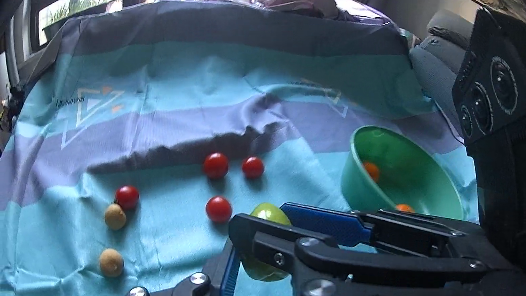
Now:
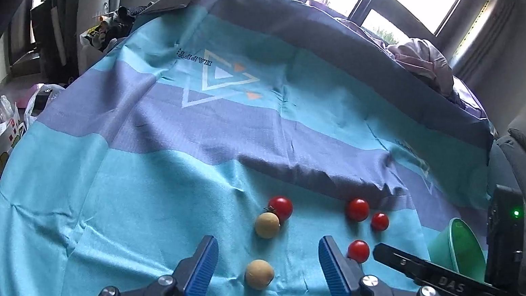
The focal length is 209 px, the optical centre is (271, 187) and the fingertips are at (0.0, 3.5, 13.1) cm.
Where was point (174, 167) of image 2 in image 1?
[49, 201]
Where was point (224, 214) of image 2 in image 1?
[72, 220]
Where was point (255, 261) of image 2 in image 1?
[104, 252]
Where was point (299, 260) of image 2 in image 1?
[152, 240]
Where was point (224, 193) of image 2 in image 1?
[72, 204]
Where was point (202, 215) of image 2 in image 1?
[64, 227]
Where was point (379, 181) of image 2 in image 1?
[242, 126]
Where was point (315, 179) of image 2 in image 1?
[155, 156]
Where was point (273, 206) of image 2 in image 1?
[116, 198]
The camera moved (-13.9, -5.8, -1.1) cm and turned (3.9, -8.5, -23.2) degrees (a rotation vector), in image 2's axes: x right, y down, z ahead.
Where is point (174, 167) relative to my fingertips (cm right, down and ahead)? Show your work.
Same point in image 1: (49, 201)
Lens distortion: too large to triangulate
Depth ≈ 19.7 cm
Right of the camera ≈ -10.0 cm
Down from the camera ≈ -2.0 cm
Offset = (right, down, depth) − fingertips = (-10.0, -2.0, 19.7) − (0.0, 3.5, 13.1) = (-10.0, -5.5, 6.6) cm
If I closed now, would that point be between the fingertips? no
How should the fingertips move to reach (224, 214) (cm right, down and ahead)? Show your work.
Same point in image 1: (72, 220)
Lens distortion: too large to triangulate
Depth ≈ 17.8 cm
Right of the camera = (x − centre x) × depth / focal length = (224 − 271) × 17.8 / 209 = -4.0 cm
Down from the camera = (y − centre y) × depth / focal length = (214 − 187) × 17.8 / 209 = 2.3 cm
Offset = (right, down, depth) − fingertips = (-4.0, 2.3, 17.8) − (0.0, 3.5, 13.1) = (-4.0, -1.2, 4.7) cm
If I closed now, would that point be between the fingertips? no
